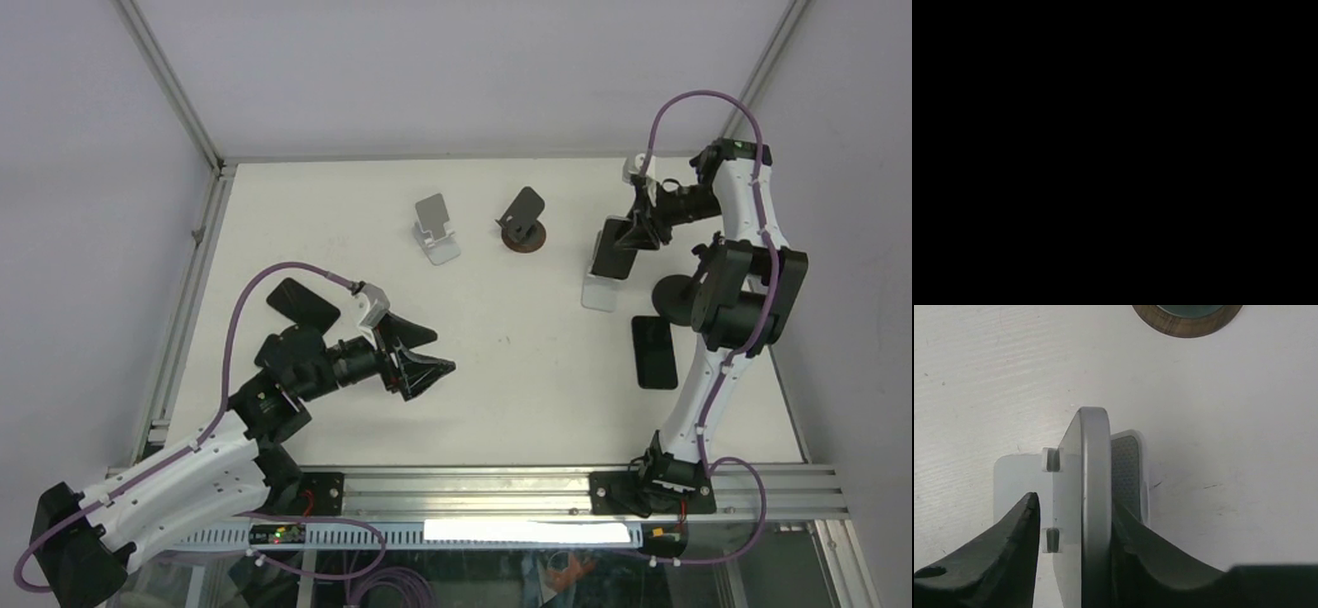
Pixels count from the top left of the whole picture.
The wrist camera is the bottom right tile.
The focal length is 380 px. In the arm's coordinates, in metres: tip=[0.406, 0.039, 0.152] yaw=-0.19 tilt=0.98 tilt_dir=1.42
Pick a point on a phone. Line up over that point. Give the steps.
Phone: at (1095, 497)
Where the gripper would land: (1069, 502)
Gap right in the image ≈ 0.011 m
Gap up in the image ≈ 0.002 m
Image right, in the arm's axes = (cos(yaw), sin(yaw)) = (cos(-0.19), sin(-0.19)) = (0.982, -0.189)
Image up, in the arm's axes = (-sin(yaw), cos(yaw)) = (0.189, 0.982)
Move = gap right × image right + gap up × image up = 0.011 × (0.982, -0.189) + 0.002 × (0.189, 0.982) = (0.011, 0.000) m
Goal = tip + move = (0.406, 0.039) + (0.011, 0.000) = (0.417, 0.039) m
Length of the move = √(0.011² + 0.000²) = 0.011 m
Lined up already (within 0.02 m)? 0.011 < 0.02, so yes
